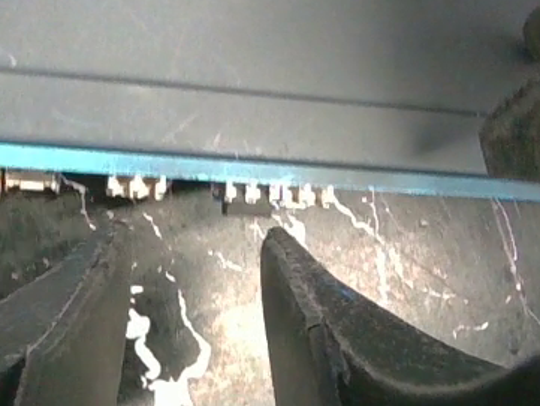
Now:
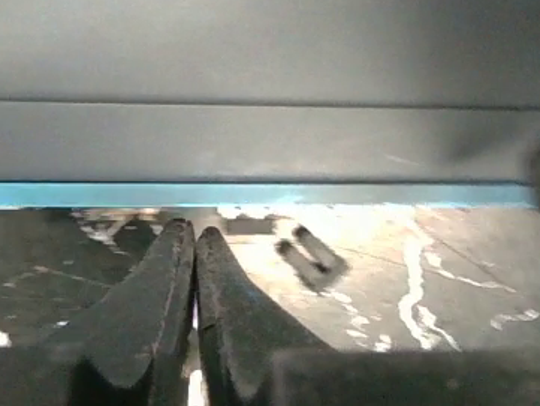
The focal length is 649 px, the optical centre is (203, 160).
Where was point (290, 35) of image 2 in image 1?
[290, 39]
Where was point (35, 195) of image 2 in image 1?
[71, 158]
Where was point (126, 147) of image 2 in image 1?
[152, 122]
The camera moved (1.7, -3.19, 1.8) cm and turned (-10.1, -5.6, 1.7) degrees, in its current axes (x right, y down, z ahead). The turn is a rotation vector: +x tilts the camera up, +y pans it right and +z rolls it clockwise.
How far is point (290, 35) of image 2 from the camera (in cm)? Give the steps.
In image 1: (290, 39)
Lens distortion: small
Corrected for the turn = (290, 39) rotated by (10.1, 5.6, -1.7) degrees = (356, -92)
Shift in y = -92 - 35 = -127 px
Pixels from centre = -92 - 160 = -252 px
Depth = (focal length * move down - pixels from centre * move ahead) / shift = (649 * (-3.19) - (-252) * 1.8) / (-127) = (-2070.31 - (-453.6)) / (-127) = -1616.71 / (-127) = 12.7 cm
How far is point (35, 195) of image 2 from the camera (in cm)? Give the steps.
In image 1: (71, 158)
Lens distortion: small
Corrected for the turn = (71, 158) rotated by (10.1, 5.6, -1.7) degrees = (133, 46)
Shift in y = 46 - 195 = -149 px
Pixels from centre = 46 - 160 = -114 px
Depth = (focal length * move down - pixels from centre * move ahead) / shift = (649 * (-3.19) - (-114) * 1.8) / (-149) = (-2070.31 - (-205.2)) / (-149) = -1865.11 / (-149) = 12.5 cm
